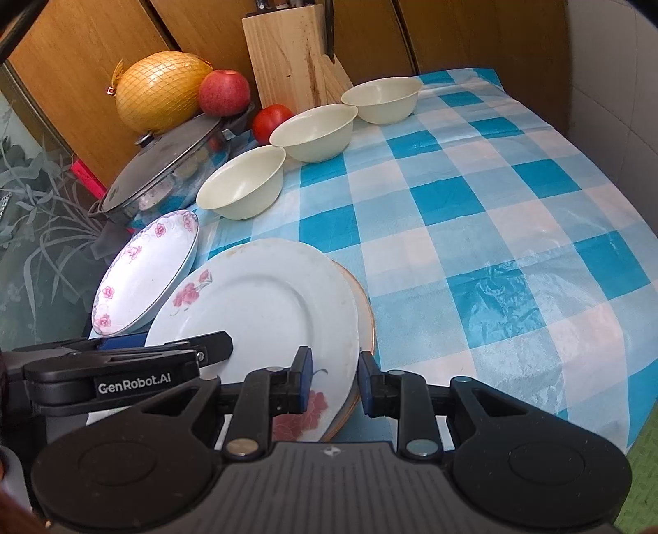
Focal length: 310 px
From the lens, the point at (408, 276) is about 22 cm away.
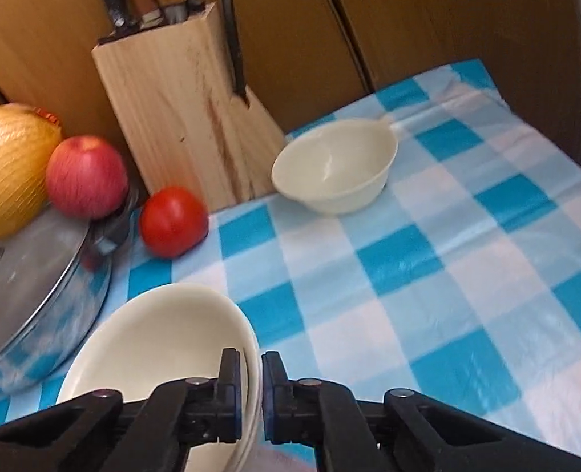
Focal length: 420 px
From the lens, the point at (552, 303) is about 24 cm away.
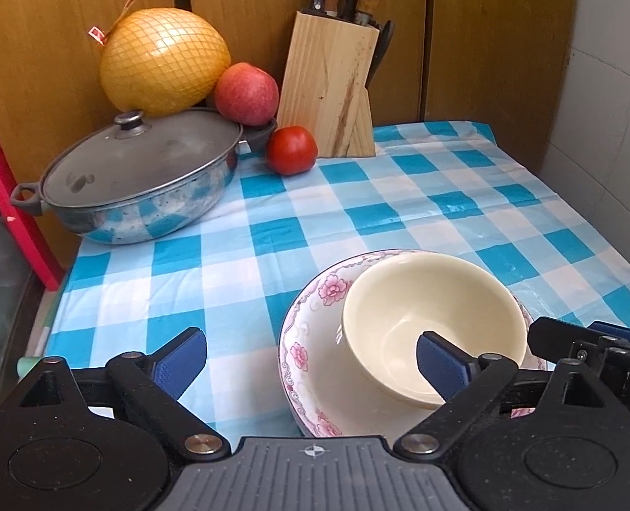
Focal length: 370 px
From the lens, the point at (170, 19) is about 33 cm away.
